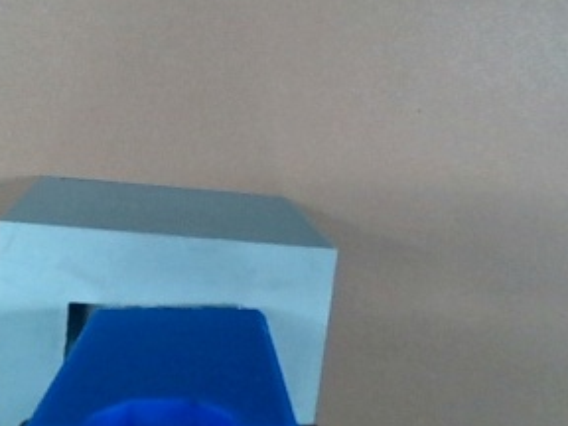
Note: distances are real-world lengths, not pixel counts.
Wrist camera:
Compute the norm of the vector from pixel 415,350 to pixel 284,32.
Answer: 13.3 centimeters
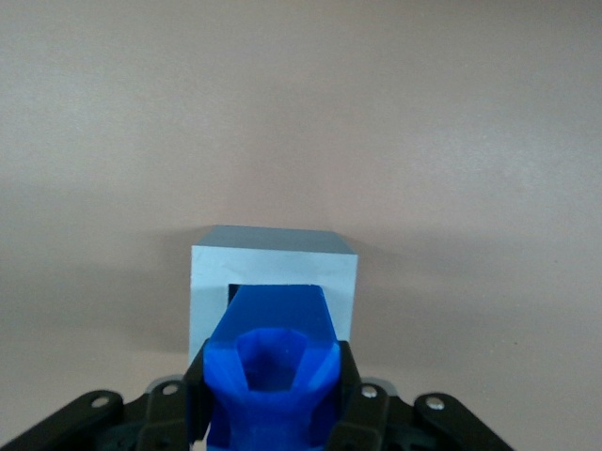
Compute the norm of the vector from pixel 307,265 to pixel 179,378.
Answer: 9.7 centimeters
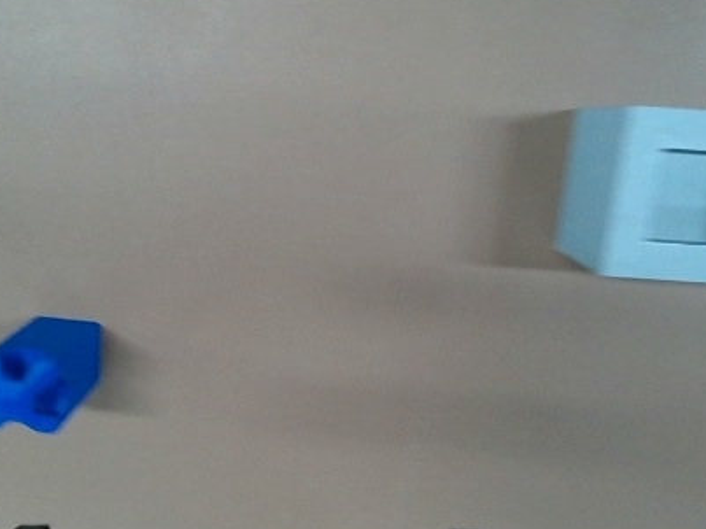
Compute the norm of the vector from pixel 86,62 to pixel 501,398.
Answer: 35.4 centimeters
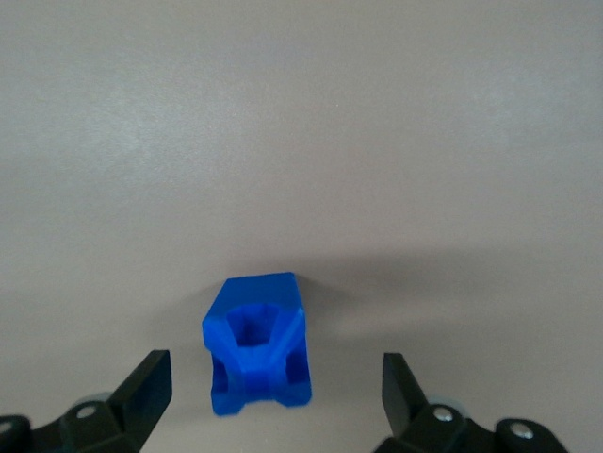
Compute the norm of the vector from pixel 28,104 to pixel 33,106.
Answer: 0.3 centimeters
